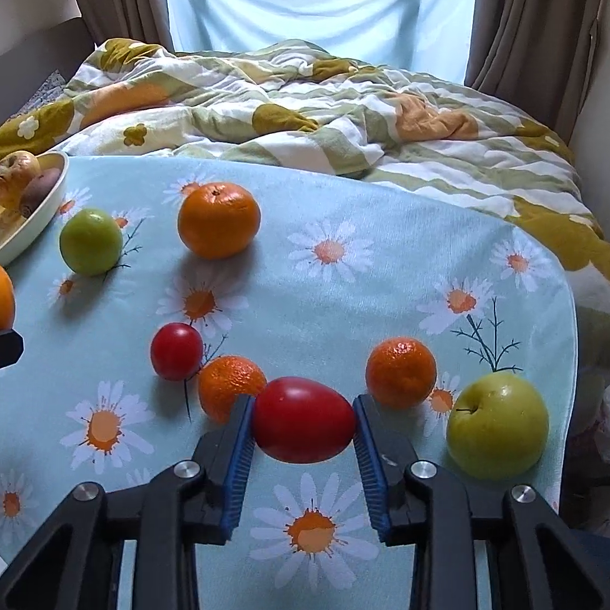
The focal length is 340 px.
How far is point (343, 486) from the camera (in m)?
0.159
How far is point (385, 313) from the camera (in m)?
0.211
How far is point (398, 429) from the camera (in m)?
0.173
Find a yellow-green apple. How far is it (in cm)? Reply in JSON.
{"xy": [498, 426], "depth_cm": 12.7}
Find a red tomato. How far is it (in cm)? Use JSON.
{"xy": [304, 421], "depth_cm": 10.1}
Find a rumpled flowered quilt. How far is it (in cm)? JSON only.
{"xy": [301, 101], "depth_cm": 76.0}
